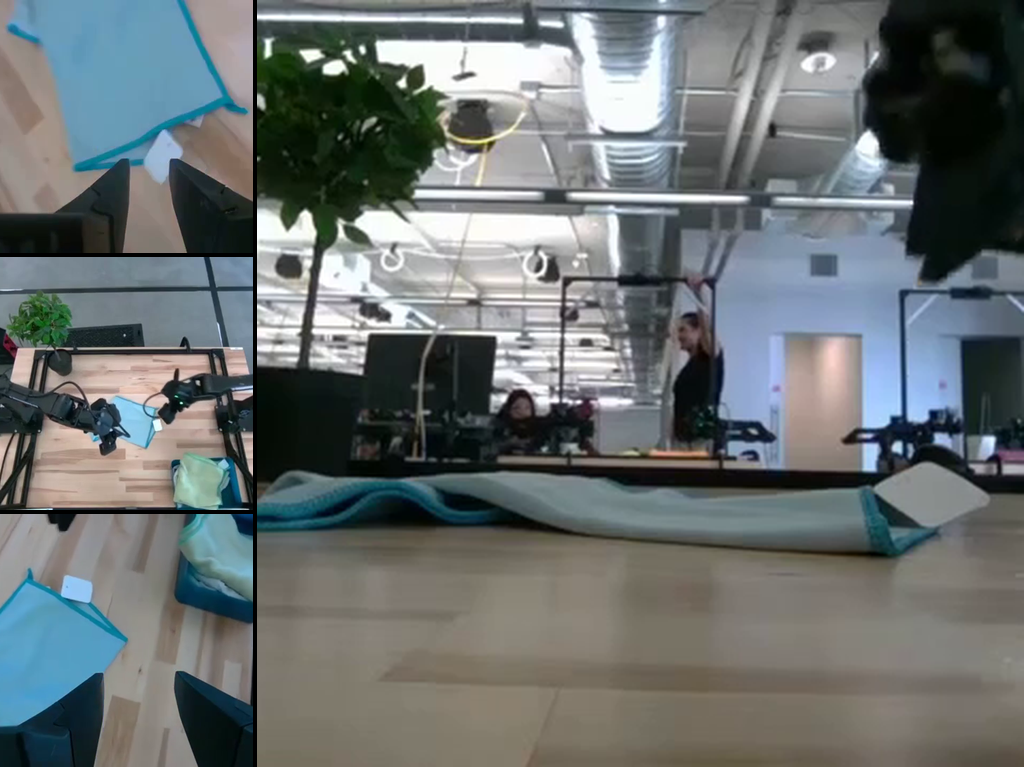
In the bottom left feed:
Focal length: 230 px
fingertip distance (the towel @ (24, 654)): 10.8 inches
